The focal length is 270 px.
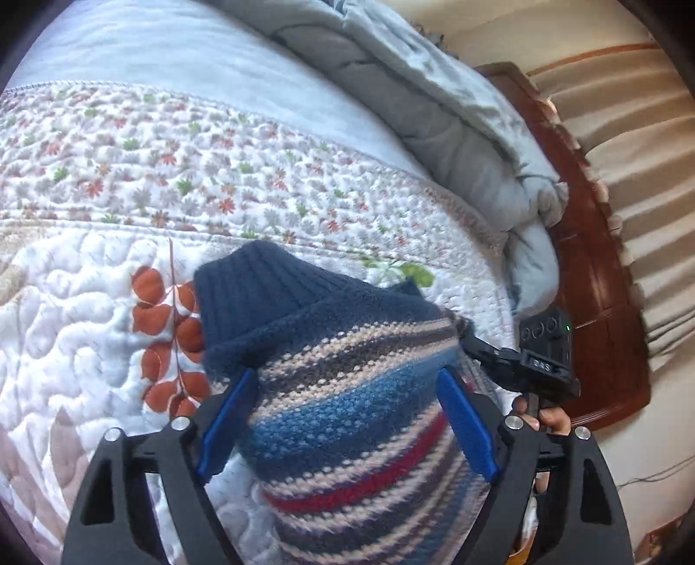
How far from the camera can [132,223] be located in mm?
121

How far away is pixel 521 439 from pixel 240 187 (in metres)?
0.23

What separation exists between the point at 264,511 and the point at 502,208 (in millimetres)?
614

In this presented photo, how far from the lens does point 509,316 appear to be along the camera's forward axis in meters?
0.56

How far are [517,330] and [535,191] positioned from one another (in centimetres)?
37.9

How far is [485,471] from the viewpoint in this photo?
0.190 feet

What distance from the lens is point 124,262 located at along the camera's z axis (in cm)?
11.0

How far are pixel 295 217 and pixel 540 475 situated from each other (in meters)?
0.39

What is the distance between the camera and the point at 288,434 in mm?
99

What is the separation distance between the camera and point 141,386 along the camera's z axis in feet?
0.32

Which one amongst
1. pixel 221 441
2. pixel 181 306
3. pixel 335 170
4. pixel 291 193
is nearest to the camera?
pixel 221 441

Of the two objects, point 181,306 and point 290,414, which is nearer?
point 290,414

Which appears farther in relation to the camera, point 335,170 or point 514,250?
point 514,250

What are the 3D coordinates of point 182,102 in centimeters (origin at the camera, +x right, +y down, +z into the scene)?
(-15.1, -16.9, 16.9)

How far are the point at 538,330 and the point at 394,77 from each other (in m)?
0.48

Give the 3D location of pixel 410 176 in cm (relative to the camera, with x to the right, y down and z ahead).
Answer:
(10.3, -17.4, 40.2)

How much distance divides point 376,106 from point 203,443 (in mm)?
540

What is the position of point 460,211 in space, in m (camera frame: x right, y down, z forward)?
(0.228, -0.147, 0.494)

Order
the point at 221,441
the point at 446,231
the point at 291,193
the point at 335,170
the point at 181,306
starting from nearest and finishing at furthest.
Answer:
the point at 221,441 → the point at 181,306 → the point at 291,193 → the point at 335,170 → the point at 446,231

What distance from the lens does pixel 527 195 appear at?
549mm

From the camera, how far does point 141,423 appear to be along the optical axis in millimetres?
89

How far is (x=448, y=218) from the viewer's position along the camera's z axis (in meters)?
0.46

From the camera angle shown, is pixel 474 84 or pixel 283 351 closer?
pixel 283 351
